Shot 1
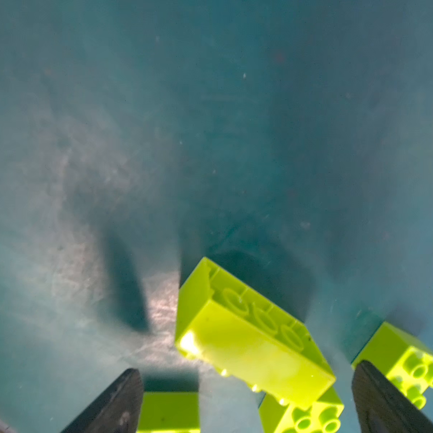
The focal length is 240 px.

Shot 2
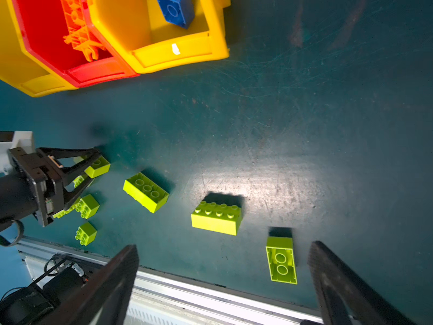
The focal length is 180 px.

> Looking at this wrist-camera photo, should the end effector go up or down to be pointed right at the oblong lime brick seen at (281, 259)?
down
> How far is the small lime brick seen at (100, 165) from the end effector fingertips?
~30.7 centimeters
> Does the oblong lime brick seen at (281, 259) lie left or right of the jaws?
right
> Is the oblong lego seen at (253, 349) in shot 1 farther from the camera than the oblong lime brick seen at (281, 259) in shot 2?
no
